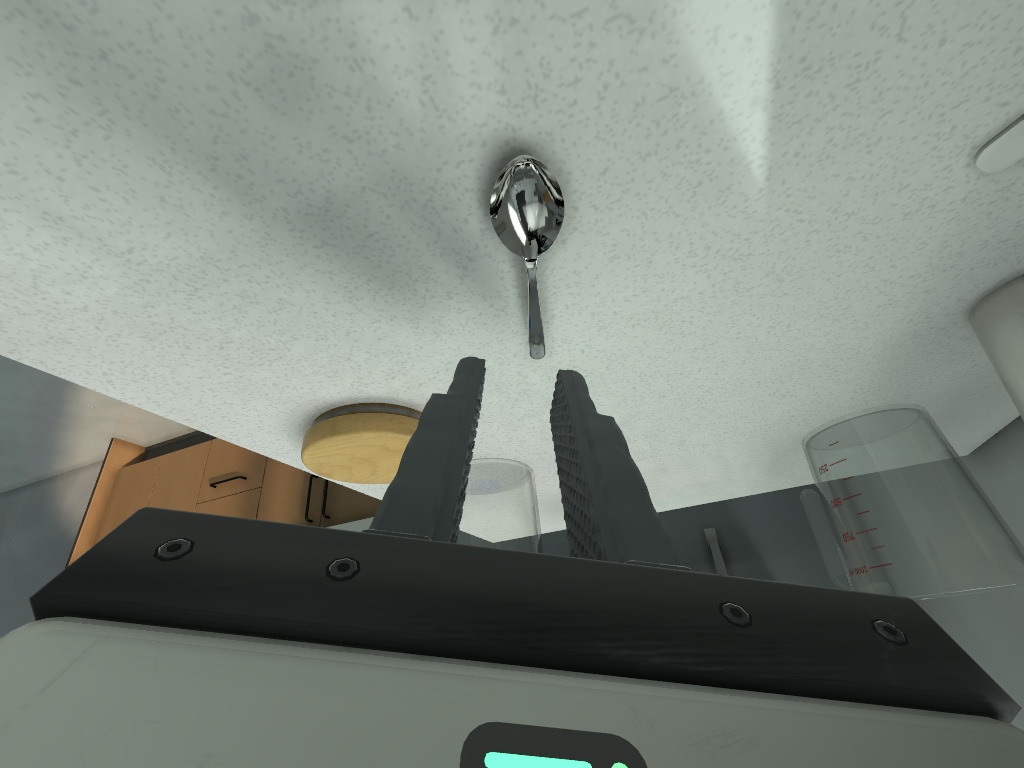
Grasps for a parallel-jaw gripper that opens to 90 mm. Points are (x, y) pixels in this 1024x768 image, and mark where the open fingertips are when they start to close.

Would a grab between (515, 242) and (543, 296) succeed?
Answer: No

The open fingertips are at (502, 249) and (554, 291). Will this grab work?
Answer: No

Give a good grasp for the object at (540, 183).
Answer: [[500, 270], [562, 256]]

